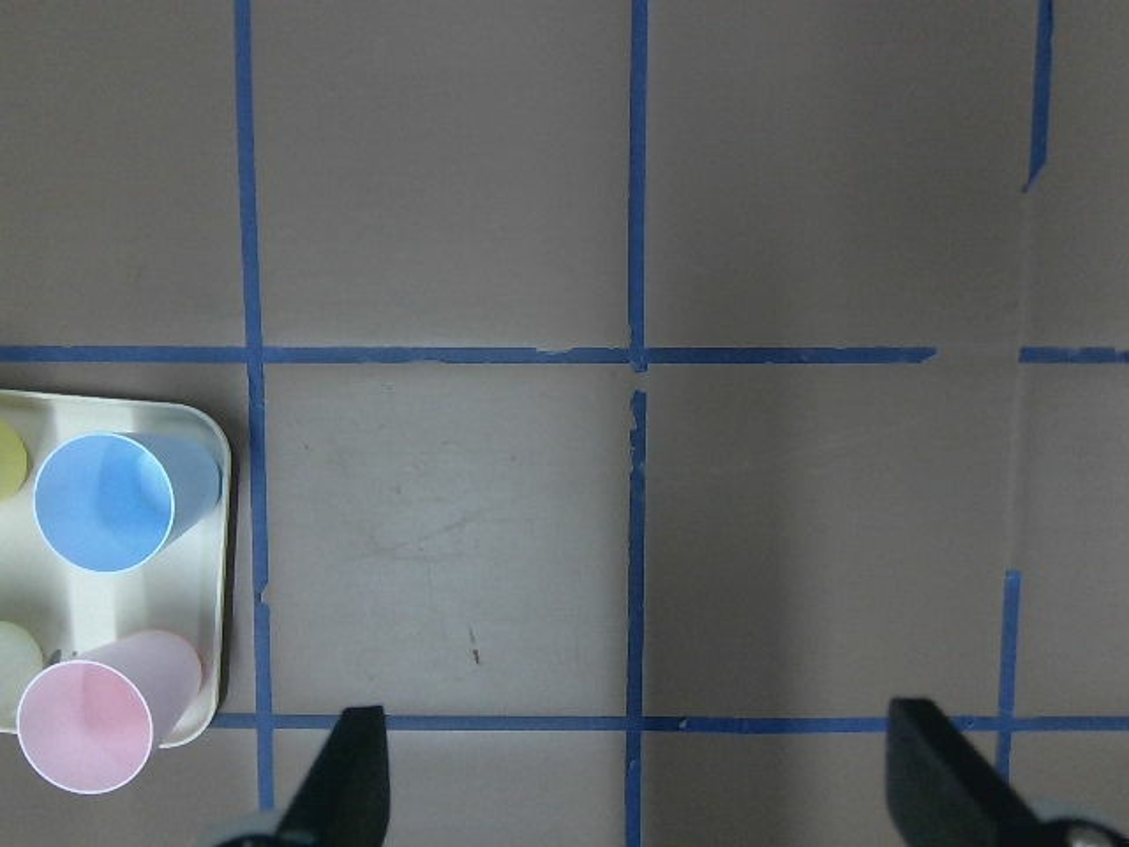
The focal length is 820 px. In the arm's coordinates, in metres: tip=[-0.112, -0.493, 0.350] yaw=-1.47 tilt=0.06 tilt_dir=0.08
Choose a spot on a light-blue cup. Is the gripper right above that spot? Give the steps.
Light-blue cup: pixel (119, 494)
Spot straight below the gripper: (593, 489)
Offset right in the picture ≈ -0.288 m
Offset up in the picture ≈ 0.006 m
Picture right, in the arm's axes = (cos(yaw), sin(yaw)) = (cos(-1.47), sin(-1.47)) = (0.101, -0.995)
Picture up, in the arm's axes = (-sin(yaw), cos(yaw)) = (0.995, 0.101)
Move = offset right × picture right + offset up × picture up = -0.288 × (0.101, -0.995) + 0.006 × (0.995, 0.101) = (-0.023, 0.287) m
Goal = tip + move = (-0.112, -0.493) + (-0.023, 0.287) = (-0.135, -0.206) m
Length of the move = √((-0.023)² + 0.287²) = 0.288 m
Lined up (within 0.02 m)? 0.288 ≥ 0.02, so no
